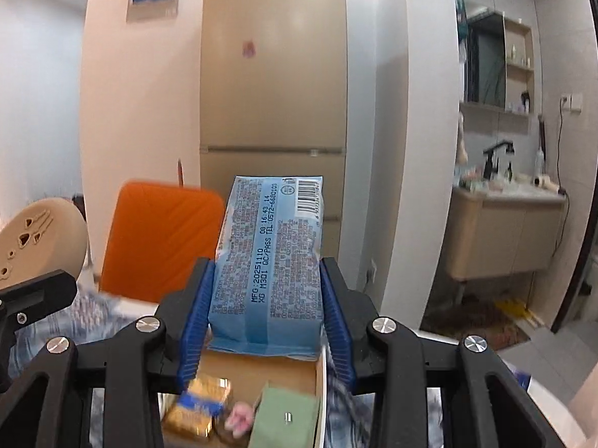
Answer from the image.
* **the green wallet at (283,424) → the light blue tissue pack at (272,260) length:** 27.3 centimetres
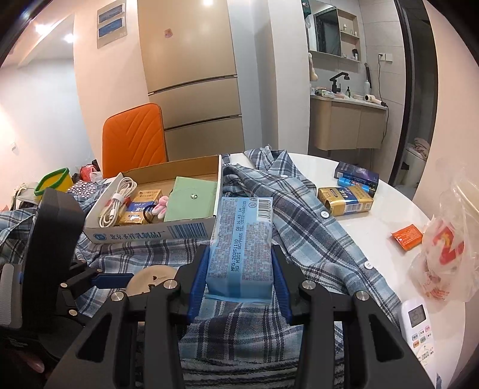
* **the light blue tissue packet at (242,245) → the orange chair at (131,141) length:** 69.8 centimetres
